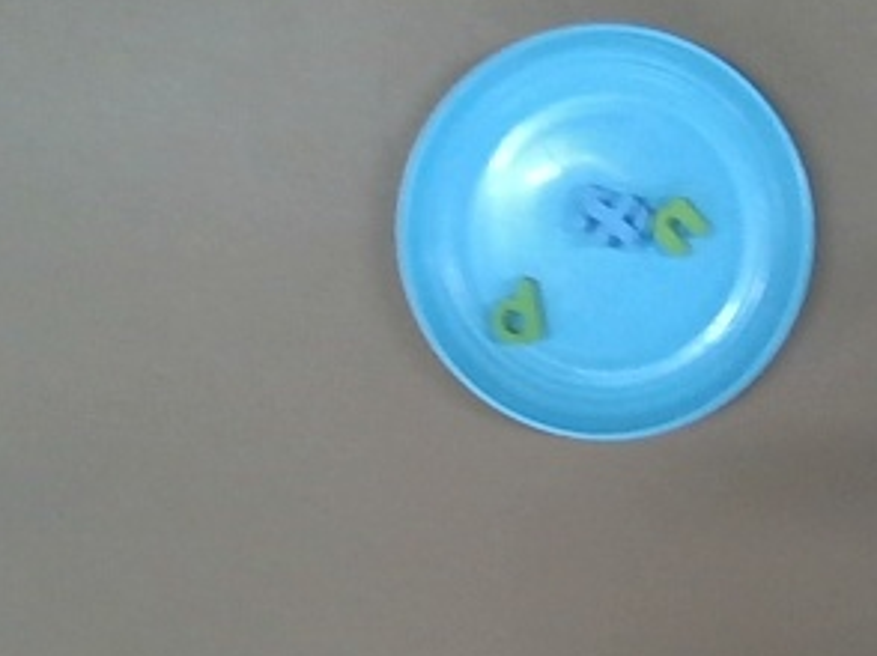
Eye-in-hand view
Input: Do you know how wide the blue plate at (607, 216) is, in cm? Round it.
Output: 20 cm.
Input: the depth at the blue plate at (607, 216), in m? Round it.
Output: 0.57 m.
